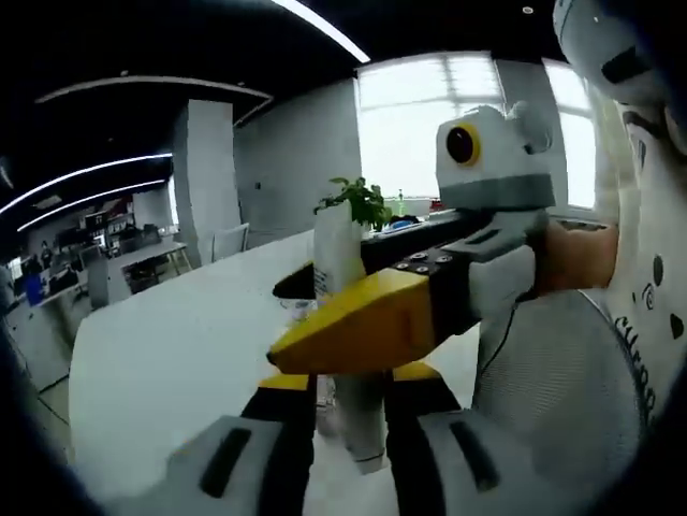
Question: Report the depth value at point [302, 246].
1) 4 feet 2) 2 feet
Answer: 1)

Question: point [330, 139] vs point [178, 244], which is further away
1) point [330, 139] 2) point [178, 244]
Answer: 1)

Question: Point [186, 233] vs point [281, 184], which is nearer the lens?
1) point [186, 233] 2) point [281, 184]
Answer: 1)

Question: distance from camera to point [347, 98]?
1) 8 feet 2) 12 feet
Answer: 1)

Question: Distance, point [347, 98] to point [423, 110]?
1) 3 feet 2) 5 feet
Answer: 1)

